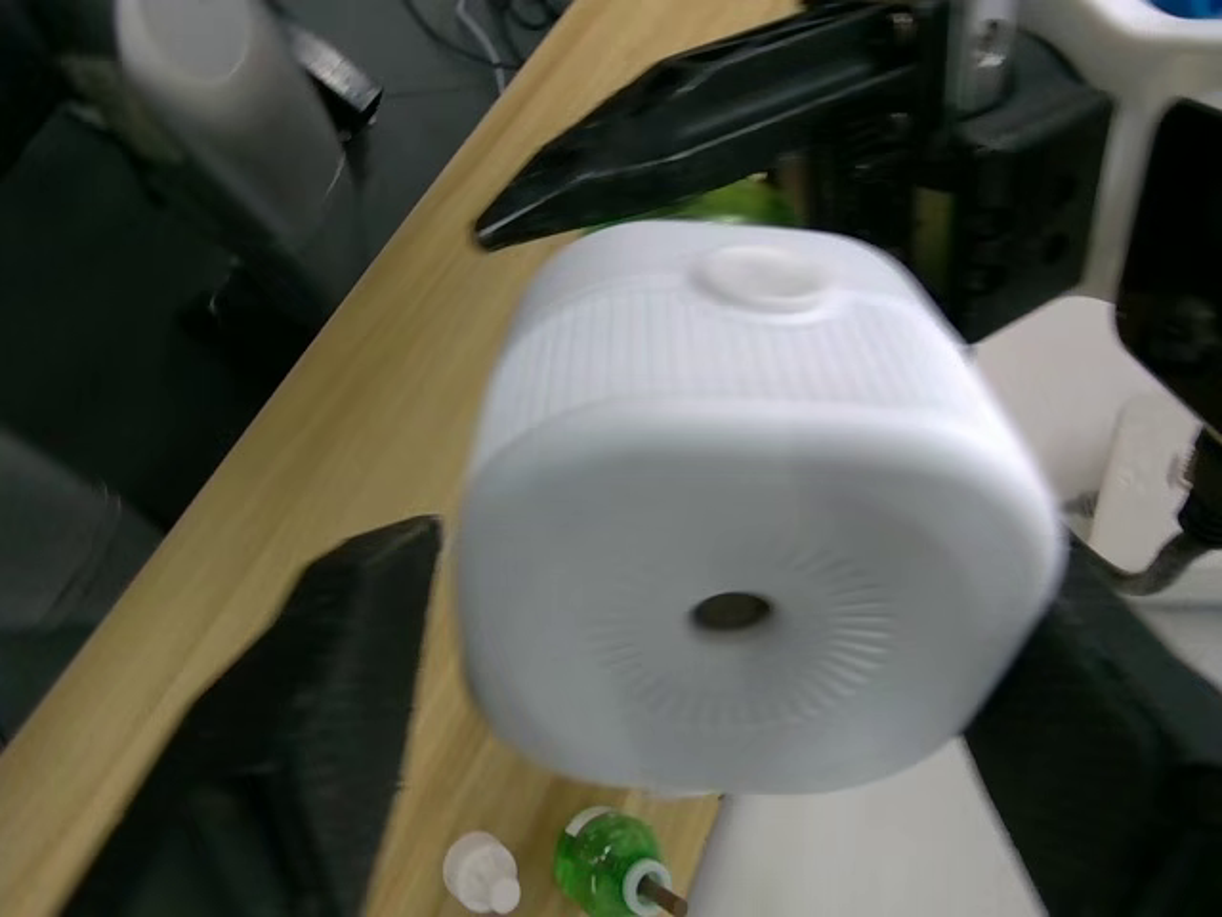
Ranking the objects by how close they appear to the image's bottom edge, closest first, does the white ribbed mosquito repellent heater rank above the green bottle located at (608, 858)?
A: no
B: yes
Answer:
A
Making a collage where they overlap and the real depth order is kept, which of the white ribbed mosquito repellent heater or the green bottle located at (608, 858) goes in front?
A: the green bottle
B: the white ribbed mosquito repellent heater
Answer:
B
In a nearest-first ordering of the green bottle located at (608, 858) and the white ribbed mosquito repellent heater by distance from the camera, would placing the white ribbed mosquito repellent heater second be correct or wrong?
A: wrong
B: correct
Answer:
A
If the picture were flipped upside down, would the green bottle located at (608, 858) be below the white ribbed mosquito repellent heater?
A: no
B: yes
Answer:
A
